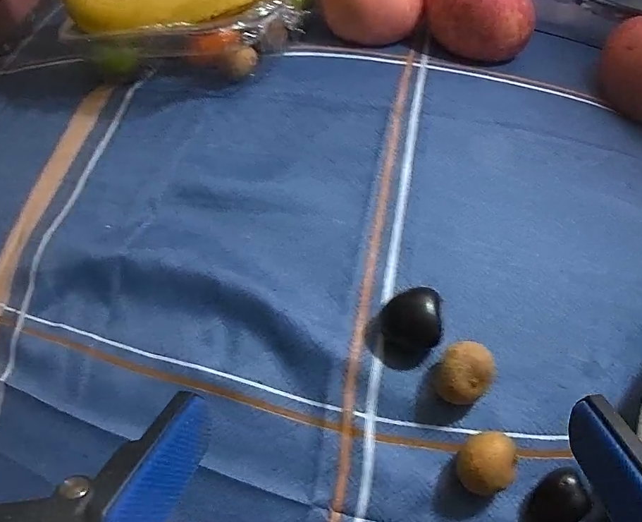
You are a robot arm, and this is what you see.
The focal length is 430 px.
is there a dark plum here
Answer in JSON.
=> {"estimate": true}
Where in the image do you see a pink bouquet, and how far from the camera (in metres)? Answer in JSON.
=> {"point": null, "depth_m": null}
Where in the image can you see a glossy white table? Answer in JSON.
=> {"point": null}
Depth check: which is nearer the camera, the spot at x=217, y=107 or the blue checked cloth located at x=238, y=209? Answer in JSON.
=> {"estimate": "blue checked cloth located at x=238, y=209"}
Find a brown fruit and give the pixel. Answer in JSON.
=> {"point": [465, 372]}
